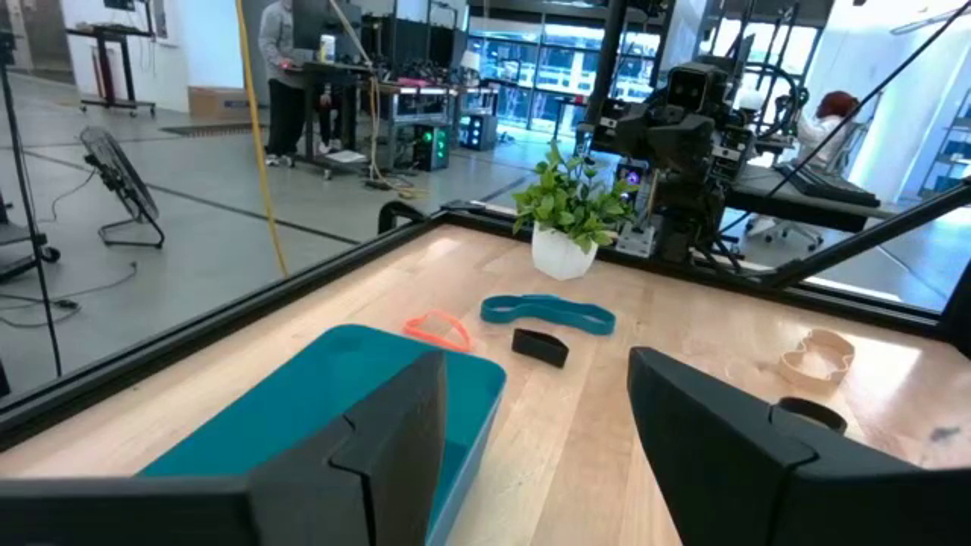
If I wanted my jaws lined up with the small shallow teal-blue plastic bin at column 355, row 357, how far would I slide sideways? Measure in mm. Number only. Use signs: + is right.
-104
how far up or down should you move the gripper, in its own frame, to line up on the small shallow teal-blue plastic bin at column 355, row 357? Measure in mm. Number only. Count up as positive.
-112
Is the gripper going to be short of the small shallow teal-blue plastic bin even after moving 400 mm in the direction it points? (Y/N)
N.
